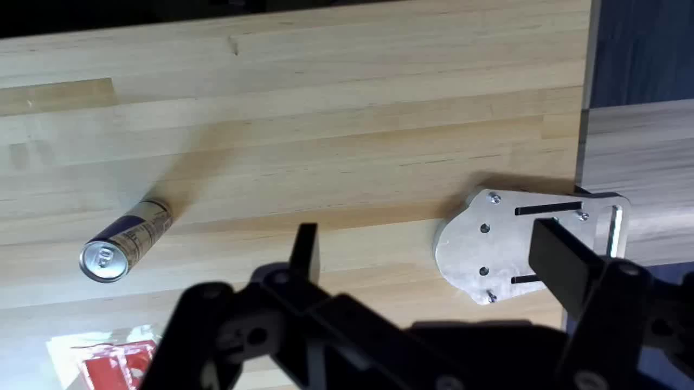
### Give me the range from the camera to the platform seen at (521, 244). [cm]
57.5 cm.

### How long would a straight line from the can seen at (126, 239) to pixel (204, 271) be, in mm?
163 mm.

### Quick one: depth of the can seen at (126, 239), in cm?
43.8 cm.

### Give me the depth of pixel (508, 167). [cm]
55.8 cm.

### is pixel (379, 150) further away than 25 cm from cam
Yes.

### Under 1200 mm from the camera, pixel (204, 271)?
Yes.

